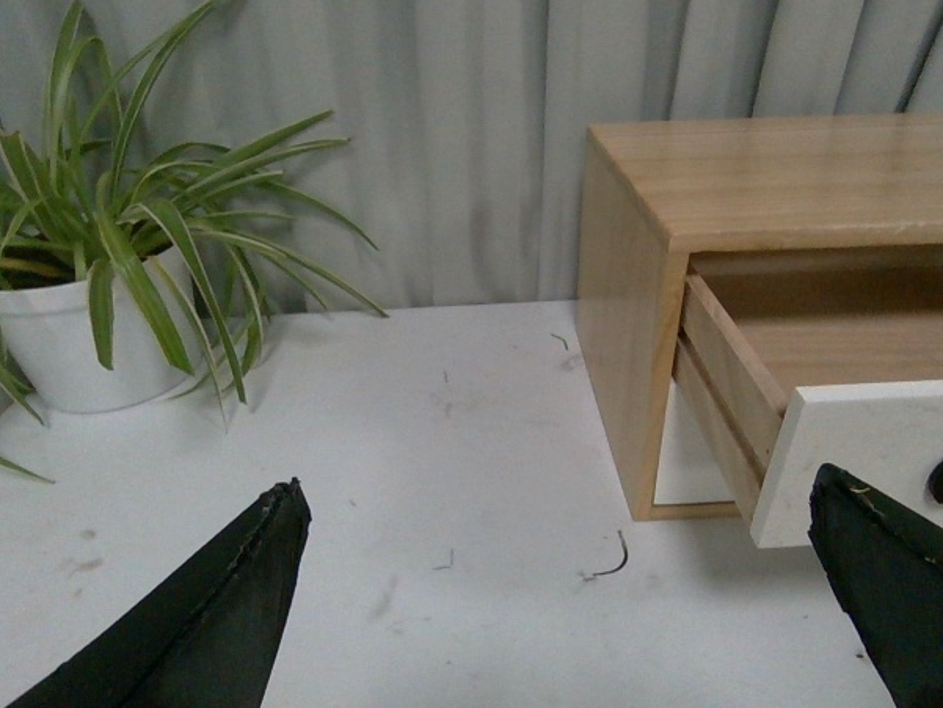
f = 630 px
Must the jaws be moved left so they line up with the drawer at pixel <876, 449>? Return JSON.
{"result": false}
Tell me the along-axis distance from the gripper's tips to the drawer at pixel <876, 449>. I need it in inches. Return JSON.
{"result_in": 4.1}
